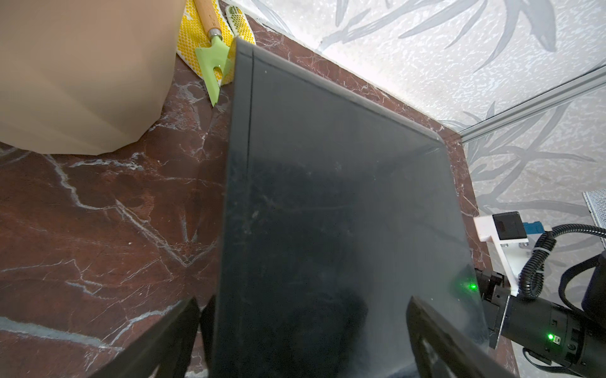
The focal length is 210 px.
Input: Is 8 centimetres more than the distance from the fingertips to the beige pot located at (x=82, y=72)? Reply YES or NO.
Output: NO
